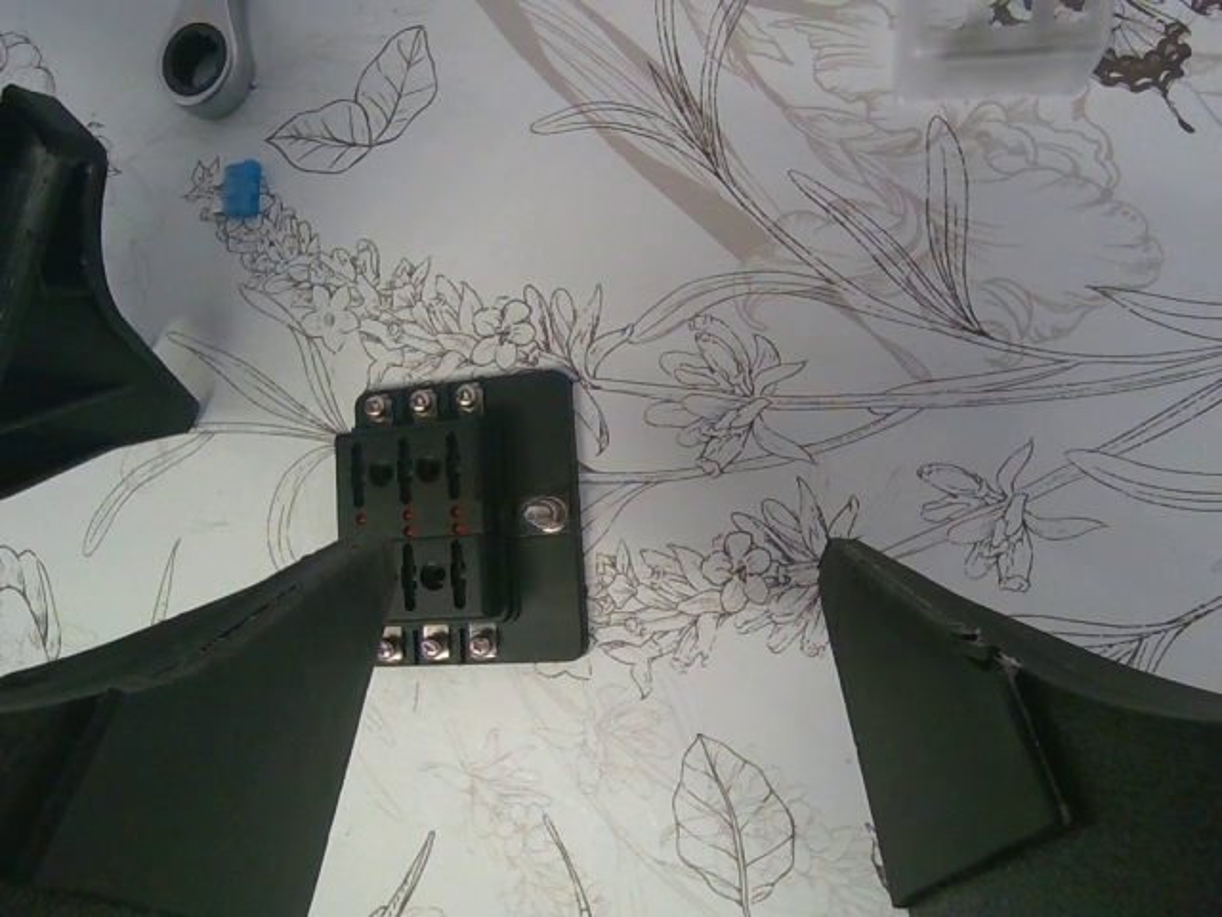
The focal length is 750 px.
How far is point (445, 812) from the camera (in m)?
0.227
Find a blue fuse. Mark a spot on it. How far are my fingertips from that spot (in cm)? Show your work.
Where the fingertips would meet: pixel (588, 553), depth ≈ 14.9 cm
Blue fuse: pixel (243, 176), depth ≈ 25.7 cm
Forward = object depth − fingertip depth = 25.7 − 14.9 = 10.8 cm
Right of the fingertips ≈ -12.3 cm
Down from the fingertips ≈ -11.7 cm
Straight-line distance = √(forward² + right² + down²) = √(10.8² + (-12.3)² + (-11.7)²) = 20.1 cm
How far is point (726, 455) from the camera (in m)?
0.216
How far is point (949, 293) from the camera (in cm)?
20.5
